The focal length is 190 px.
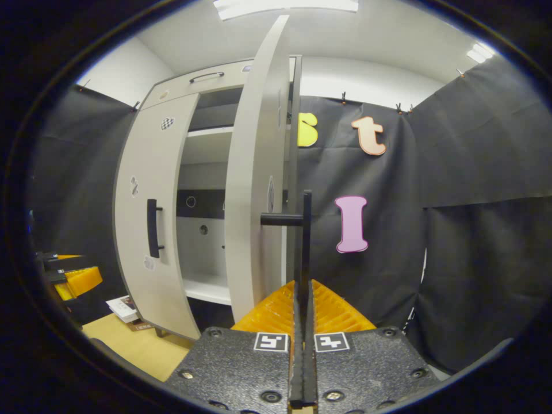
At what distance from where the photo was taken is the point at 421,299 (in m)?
0.28

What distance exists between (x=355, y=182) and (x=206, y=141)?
0.30 metres

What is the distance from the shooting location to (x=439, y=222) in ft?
0.89

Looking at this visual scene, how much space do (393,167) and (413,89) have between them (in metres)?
0.41

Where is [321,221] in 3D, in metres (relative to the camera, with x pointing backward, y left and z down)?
(-0.363, -0.091, 0.032)

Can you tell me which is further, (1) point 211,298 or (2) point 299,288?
(1) point 211,298

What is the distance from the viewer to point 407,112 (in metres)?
0.34

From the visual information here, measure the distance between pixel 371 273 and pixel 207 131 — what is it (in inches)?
16.12

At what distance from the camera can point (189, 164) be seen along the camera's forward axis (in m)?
0.29

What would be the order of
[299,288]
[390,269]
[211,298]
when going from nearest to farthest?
[299,288] < [211,298] < [390,269]

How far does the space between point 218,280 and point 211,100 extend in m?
0.27

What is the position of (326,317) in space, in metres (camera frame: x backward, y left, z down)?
(-0.079, -0.025, 0.067)

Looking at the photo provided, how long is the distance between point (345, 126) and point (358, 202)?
21.1cm

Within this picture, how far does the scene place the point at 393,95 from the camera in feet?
1.21

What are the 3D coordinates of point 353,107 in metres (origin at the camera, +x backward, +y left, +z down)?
(-0.378, -0.188, -0.293)

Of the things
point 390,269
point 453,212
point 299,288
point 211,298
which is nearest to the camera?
point 299,288

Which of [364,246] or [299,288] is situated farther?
[364,246]

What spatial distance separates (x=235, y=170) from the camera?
0.10 metres

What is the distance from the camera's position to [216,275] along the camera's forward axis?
28.2 cm

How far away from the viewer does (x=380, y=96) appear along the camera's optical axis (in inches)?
14.76

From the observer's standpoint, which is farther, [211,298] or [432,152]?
[432,152]

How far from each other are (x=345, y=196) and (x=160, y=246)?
33.7cm

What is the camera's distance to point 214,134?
166 mm
